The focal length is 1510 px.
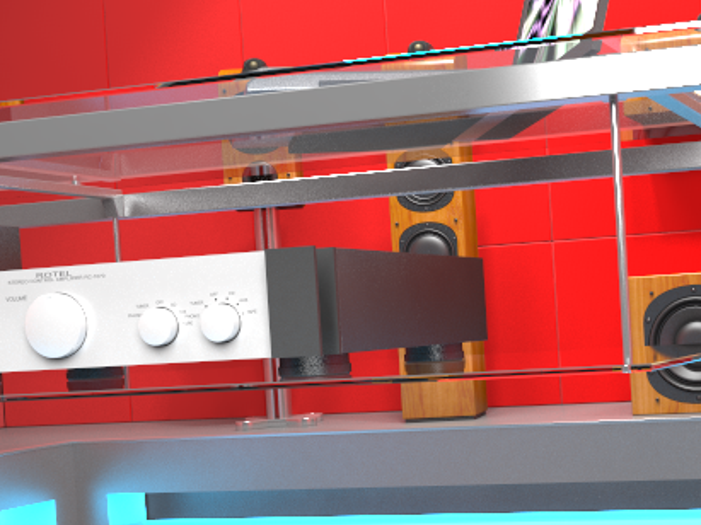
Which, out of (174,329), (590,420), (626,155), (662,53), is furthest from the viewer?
(590,420)

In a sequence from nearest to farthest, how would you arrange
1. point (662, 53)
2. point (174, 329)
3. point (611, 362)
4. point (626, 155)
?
point (662, 53)
point (611, 362)
point (174, 329)
point (626, 155)

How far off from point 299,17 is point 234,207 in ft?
11.1

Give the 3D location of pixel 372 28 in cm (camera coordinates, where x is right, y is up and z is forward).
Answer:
(8, 73, 484)

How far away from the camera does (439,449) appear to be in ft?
12.7

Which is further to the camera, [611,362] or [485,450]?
[485,450]

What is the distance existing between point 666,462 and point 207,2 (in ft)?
7.57

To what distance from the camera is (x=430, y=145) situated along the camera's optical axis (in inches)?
57.7

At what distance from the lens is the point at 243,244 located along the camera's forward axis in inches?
197

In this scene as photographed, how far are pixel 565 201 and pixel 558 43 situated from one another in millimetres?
3652

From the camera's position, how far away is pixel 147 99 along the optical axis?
1.12 meters

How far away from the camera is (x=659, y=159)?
146 cm

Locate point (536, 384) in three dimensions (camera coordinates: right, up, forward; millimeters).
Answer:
(568, -373, 4598)

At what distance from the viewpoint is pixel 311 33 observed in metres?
4.93

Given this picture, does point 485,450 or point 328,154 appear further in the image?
point 485,450

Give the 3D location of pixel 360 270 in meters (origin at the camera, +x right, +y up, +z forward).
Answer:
(0.01, -0.01, 1.13)

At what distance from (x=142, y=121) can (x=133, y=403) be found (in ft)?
13.7

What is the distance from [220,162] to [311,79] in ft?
1.59

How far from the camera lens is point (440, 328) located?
128 centimetres

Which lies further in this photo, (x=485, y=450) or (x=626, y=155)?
(x=485, y=450)

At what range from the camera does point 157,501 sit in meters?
4.44

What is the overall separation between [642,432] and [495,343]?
1037 mm

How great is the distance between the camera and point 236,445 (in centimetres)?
412
